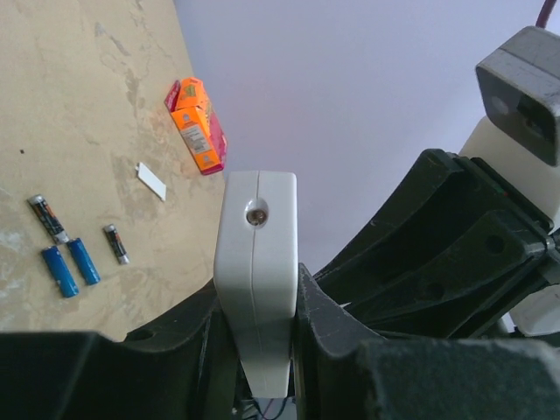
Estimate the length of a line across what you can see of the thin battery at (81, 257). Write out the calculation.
True span ~ 4.2 cm
Edges: (72, 239), (94, 283)
Span in the image = sqrt((94 - 72)**2 + (283 - 239)**2) = 49 px
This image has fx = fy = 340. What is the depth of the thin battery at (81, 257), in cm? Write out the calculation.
Depth = focal length * true span / span in the image = 340 * 4.2 / 49 = 29.1 cm
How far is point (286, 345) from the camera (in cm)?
10.6
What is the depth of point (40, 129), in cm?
28.5
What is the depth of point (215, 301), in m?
0.096
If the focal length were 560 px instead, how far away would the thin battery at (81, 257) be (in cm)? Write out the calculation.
Depth = focal length * true span / span in the image = 560 * 4.2 / 49 = 48.0 cm
